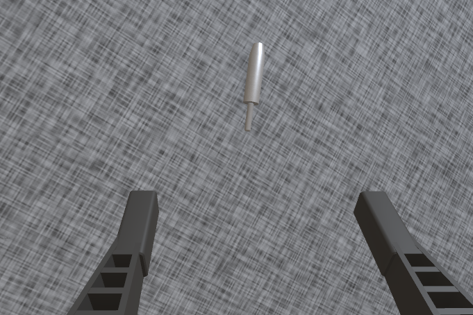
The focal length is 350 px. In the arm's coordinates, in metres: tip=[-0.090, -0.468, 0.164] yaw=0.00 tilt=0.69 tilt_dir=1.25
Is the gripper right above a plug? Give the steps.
Plug: at (253, 81)
Spot straight below the gripper: (208, 191)
Offset right in the image ≈ 0.027 m
Offset up in the image ≈ 0.070 m
Image right, in the arm's axes = (cos(yaw), sin(yaw)) = (cos(0.00), sin(0.00)) = (1.000, 0.000)
Image up, in the arm's axes = (-sin(yaw), cos(yaw)) = (0.000, 1.000)
Move = offset right * image right + offset up * image up = 0.027 * (1.000, 0.000) + 0.070 * (0.000, 1.000) = (0.027, 0.070) m
New position = tip + move = (-0.090, -0.468) + (0.027, 0.070) = (-0.063, -0.398) m
Length of the move = sqrt(0.027^2 + 0.070^2) = 0.075 m
Lined up (within 0.02 m)? 0.075 >= 0.02, so no
